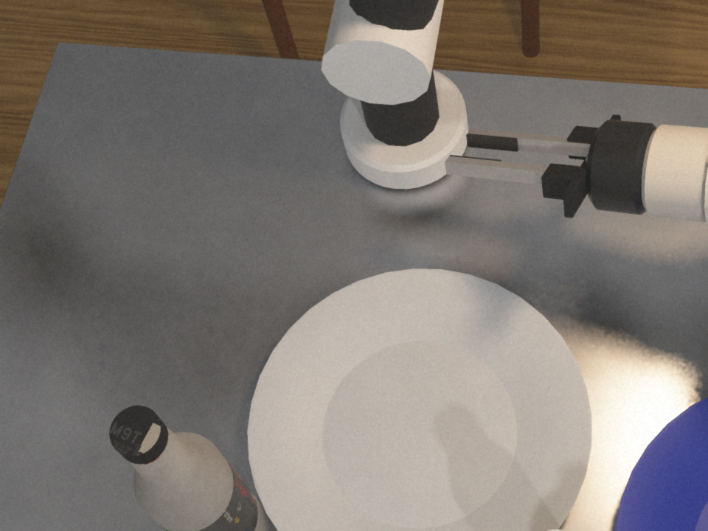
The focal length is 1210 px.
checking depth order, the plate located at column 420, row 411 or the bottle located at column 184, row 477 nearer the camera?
Measured from the camera, the closer of the plate located at column 420, row 411 and the bottle located at column 184, row 477 is the bottle.

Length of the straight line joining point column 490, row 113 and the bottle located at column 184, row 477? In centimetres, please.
The segment joining point column 490, row 113 and the bottle located at column 184, row 477 has a length of 44.1 centimetres.

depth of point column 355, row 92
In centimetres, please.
From where the picture was taken, point column 355, row 92 is about 89.2 centimetres away.

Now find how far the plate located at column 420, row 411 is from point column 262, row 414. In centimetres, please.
The distance of point column 262, row 414 from the plate located at column 420, row 411 is about 11.8 centimetres.

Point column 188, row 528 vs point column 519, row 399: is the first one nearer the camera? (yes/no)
yes

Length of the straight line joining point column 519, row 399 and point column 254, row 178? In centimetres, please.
The distance from point column 519, row 399 to point column 254, row 178 is 29.7 centimetres.

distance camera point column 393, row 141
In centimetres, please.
From the lens, point column 393, row 141 is about 97.0 centimetres away.

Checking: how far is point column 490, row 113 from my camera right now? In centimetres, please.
The camera sees point column 490, row 113 at a depth of 101.8 centimetres.

